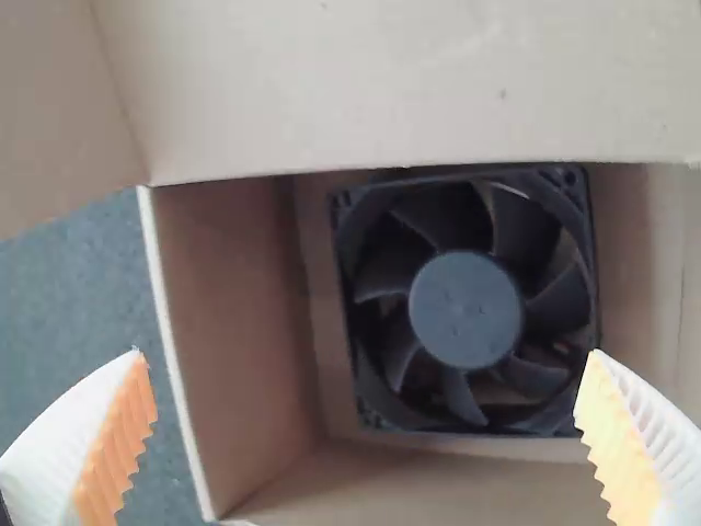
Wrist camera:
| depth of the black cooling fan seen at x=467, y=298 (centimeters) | 20.6 |
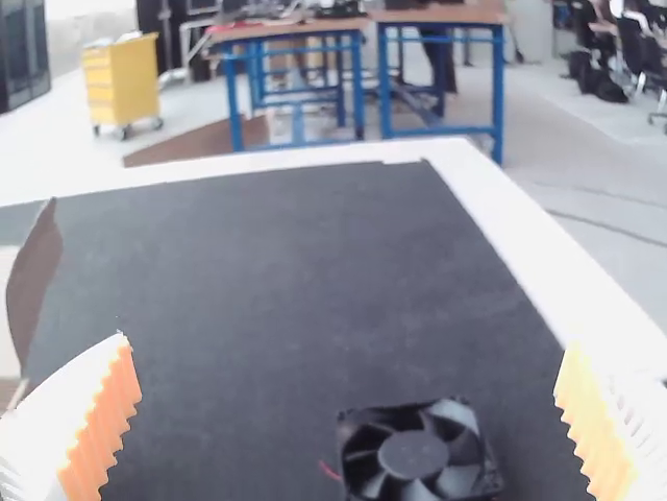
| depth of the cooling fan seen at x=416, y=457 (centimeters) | 32.9 |
